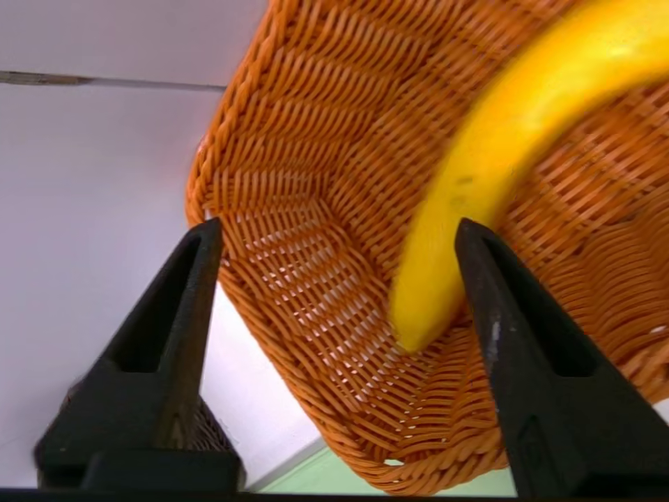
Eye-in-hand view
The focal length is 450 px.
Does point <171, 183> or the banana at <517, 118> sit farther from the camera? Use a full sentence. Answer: Between the banana at <517, 118> and point <171, 183>, the one that lies farther from the camera is point <171, 183>.
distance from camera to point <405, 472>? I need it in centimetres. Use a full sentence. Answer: Seen from the camera, point <405, 472> lies at a depth of 19.8 cm.
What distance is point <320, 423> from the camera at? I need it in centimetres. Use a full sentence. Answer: In camera coordinates, point <320, 423> has a depth of 22.5 cm.
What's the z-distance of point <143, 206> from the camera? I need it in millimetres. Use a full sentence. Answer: Point <143, 206> is at a depth of 257 mm.
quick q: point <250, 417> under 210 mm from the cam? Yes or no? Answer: No.
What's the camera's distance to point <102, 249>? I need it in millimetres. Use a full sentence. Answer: The camera sees point <102, 249> at a depth of 264 mm.
